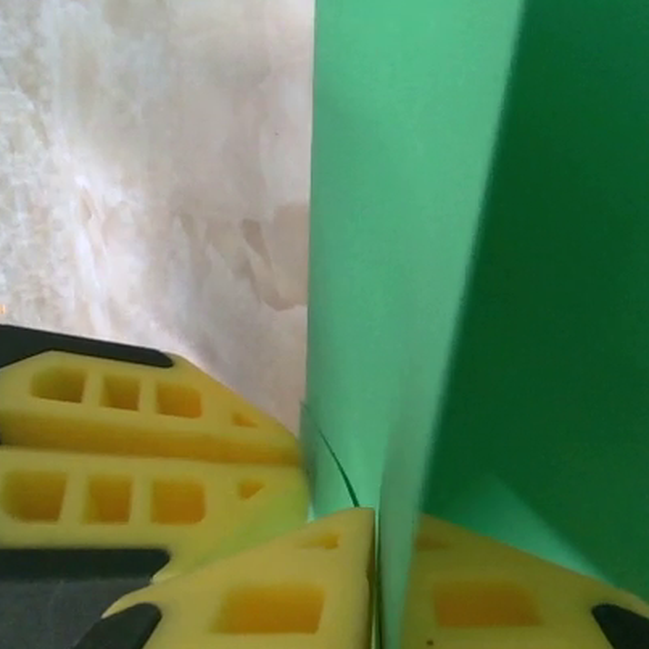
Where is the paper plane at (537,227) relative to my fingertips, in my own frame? 2 centimetres right, 4 centimetres up, 1 centimetre forward.
